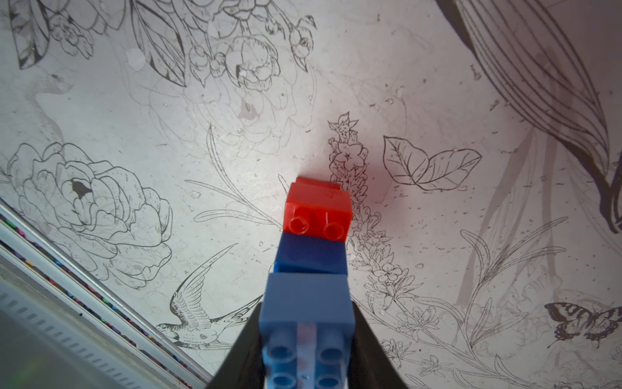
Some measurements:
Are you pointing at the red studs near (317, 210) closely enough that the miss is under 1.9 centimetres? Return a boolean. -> False
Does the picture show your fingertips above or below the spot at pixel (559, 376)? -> Above
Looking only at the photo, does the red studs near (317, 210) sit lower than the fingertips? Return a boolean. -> False
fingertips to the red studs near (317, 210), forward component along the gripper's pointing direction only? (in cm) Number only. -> 2.6
